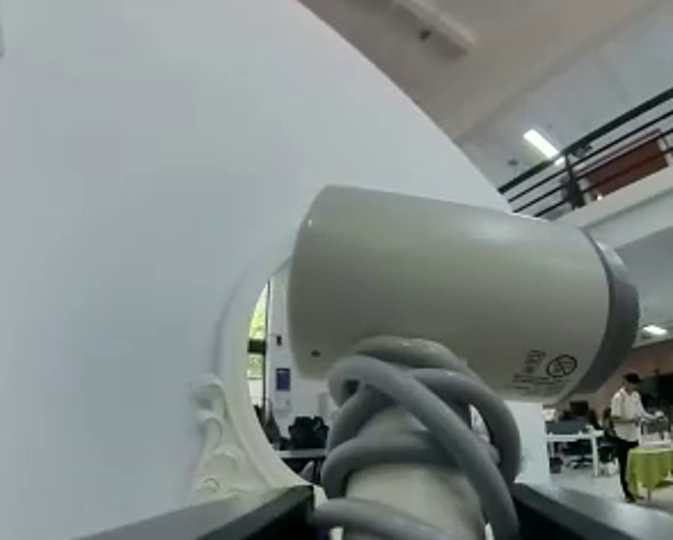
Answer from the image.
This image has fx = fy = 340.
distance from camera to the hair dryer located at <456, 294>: 0.1 m
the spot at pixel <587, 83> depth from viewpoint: 4.0 m
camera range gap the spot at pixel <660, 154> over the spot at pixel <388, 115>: 1.0 m
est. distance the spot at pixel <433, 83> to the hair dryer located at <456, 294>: 6.3 m
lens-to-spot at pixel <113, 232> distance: 0.7 m
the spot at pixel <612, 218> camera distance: 2.5 m
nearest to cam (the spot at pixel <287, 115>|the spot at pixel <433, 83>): the spot at pixel <287, 115>
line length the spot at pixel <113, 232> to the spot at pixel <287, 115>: 0.6 m
